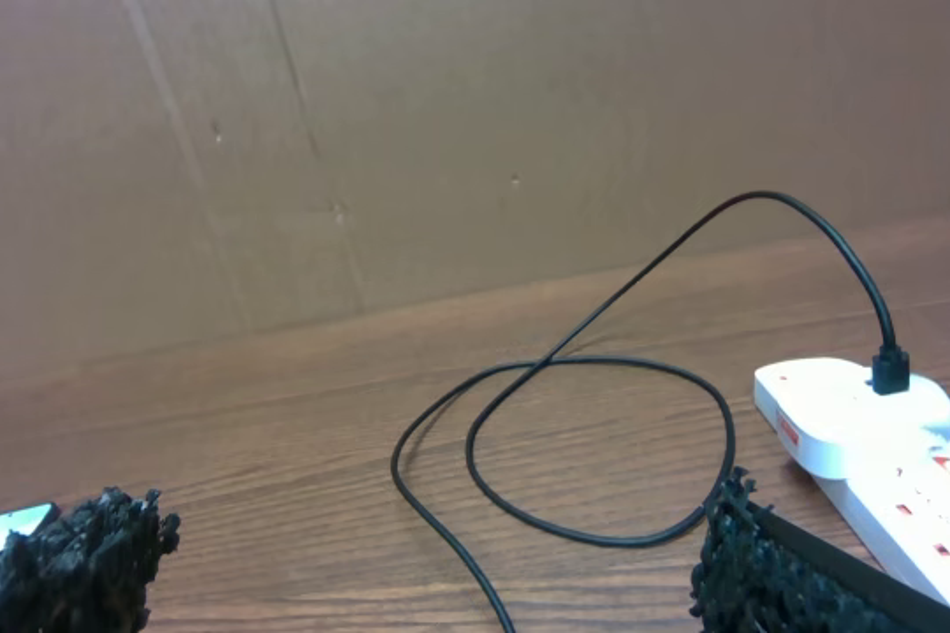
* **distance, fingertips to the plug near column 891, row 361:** 27.7 cm
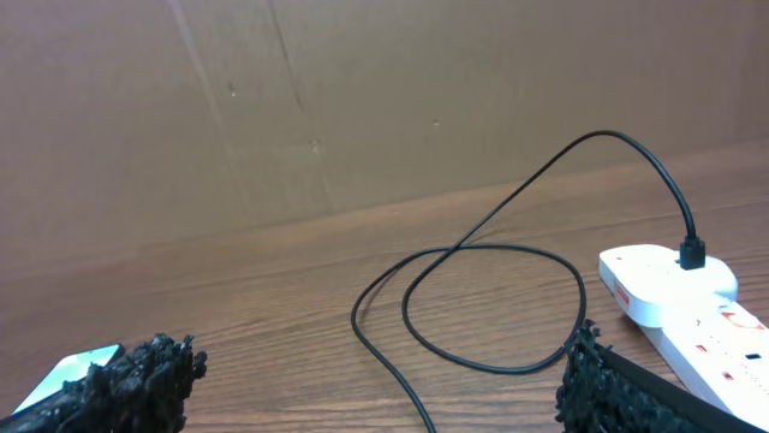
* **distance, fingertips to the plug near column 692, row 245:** 27.6 cm
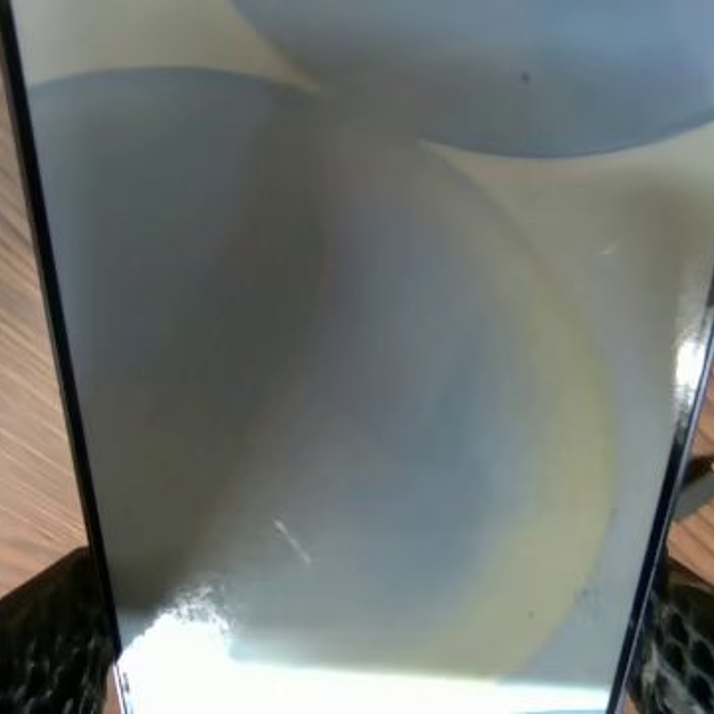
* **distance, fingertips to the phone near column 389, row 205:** 5.8 cm
